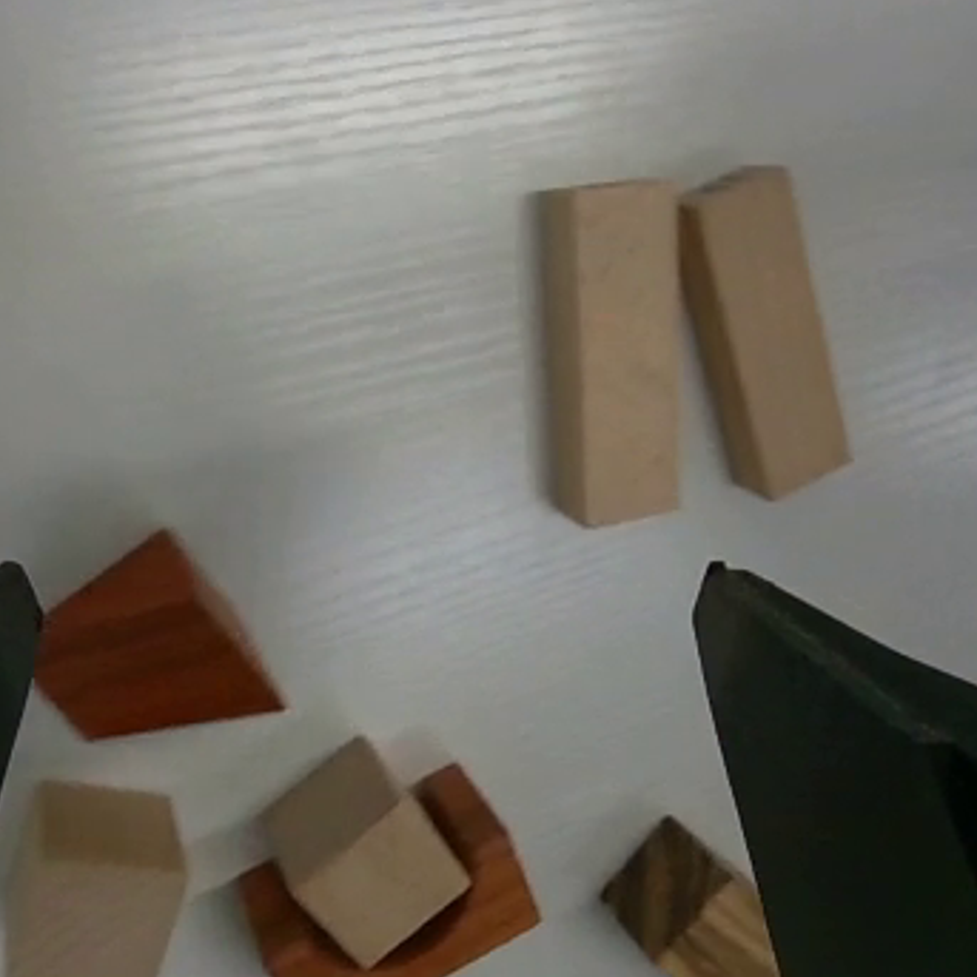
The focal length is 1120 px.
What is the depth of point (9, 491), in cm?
22.0
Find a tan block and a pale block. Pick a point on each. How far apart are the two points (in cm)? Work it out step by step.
Tan block: at (363, 861), depth ≈ 23.5 cm
Pale block: at (610, 234), depth ≈ 23.5 cm
Gap in the image plane ≈ 14.2 cm
Depth gap = 23.5 - 23.5 = 0.0 cm
Straight-line distance = √(gap in the image plane² + depth gap²) = √(14.2² + 0.0²) = 14.2 cm
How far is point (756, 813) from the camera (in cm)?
12.4
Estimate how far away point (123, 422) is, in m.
0.22
